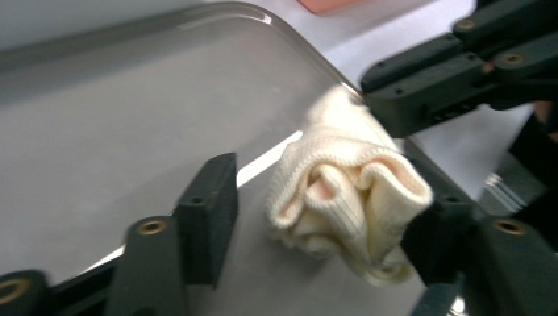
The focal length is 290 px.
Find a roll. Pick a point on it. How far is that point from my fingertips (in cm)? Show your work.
Where the fingertips would meet: at (303, 177), depth: about 11.4 cm
Roll: at (342, 191), depth: about 7.2 cm
Ahead = object depth - fingertip depth = 7.2 - 11.4 = -4.2 cm
Right of the fingertips: about 0.6 cm
Down from the fingertips: about 0.1 cm
Straight-line distance = sqrt(ahead^2 + right^2 + down^2) = sqrt((-4.2)^2 + 0.6^2 + 0.1^2) = 4.2 cm
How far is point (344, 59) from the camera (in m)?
0.18
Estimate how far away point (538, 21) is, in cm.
10.8
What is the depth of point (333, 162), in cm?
7.7
